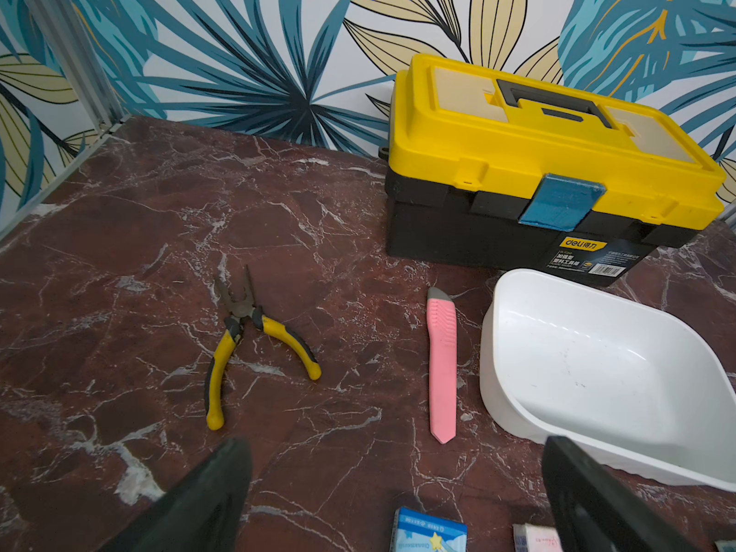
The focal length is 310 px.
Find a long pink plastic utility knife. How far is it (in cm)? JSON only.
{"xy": [440, 305], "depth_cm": 36.1}
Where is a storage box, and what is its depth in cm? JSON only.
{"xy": [554, 179], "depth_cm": 29.5}
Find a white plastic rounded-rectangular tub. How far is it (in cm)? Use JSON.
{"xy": [596, 370], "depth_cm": 35.9}
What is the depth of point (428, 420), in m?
0.298
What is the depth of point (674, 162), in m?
0.309
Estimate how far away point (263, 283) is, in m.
0.350
